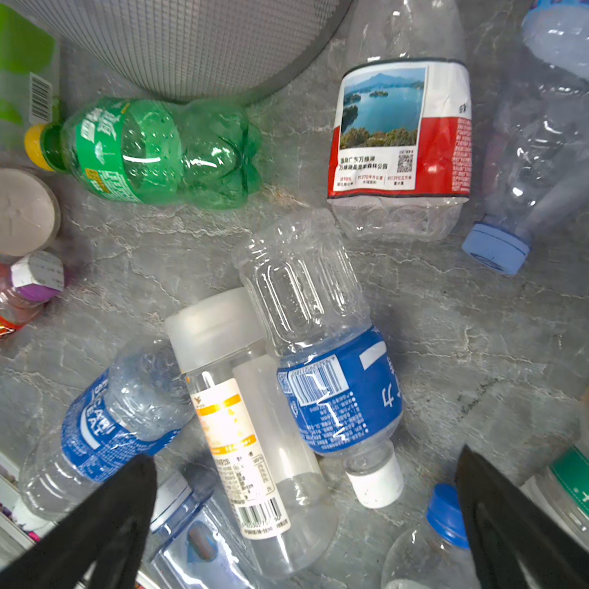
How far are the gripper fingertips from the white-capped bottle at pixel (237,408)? approx. 102 mm
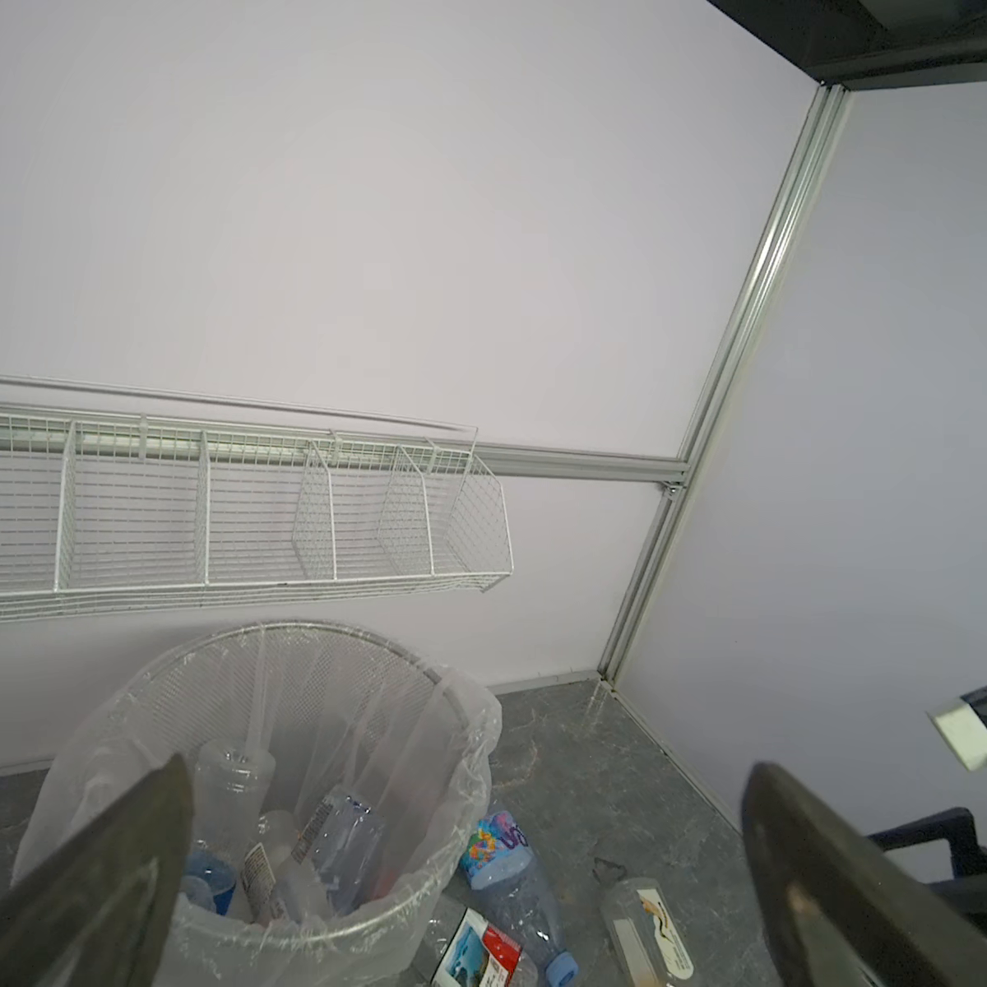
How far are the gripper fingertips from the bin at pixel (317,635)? approx. 444 mm
